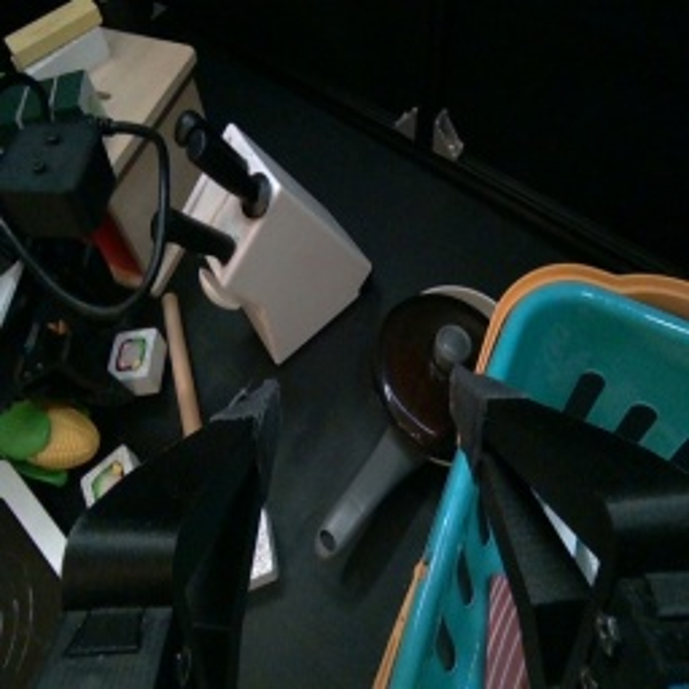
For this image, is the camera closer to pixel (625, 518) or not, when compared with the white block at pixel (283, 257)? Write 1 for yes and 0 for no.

1

